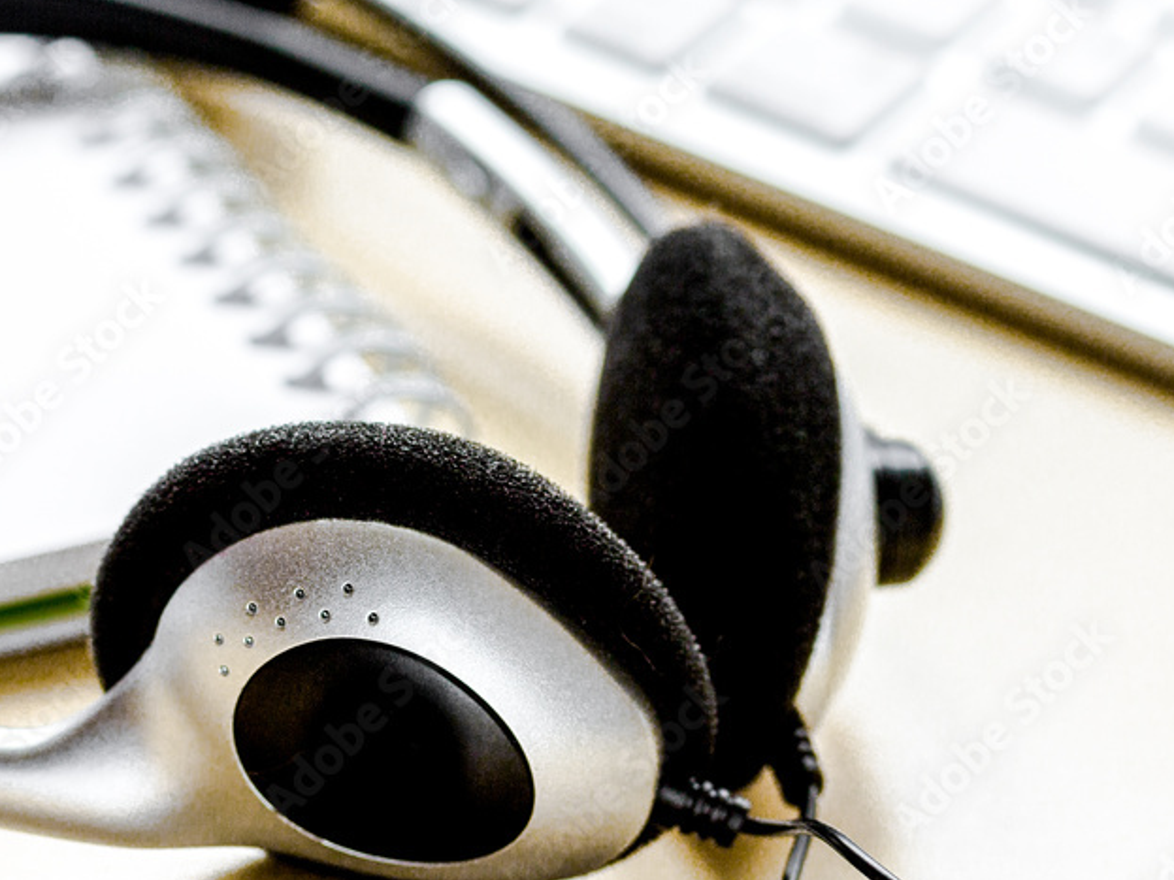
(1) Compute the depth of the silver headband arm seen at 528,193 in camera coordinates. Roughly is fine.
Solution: 33 cm
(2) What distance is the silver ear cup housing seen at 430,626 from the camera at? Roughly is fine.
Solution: 25 cm
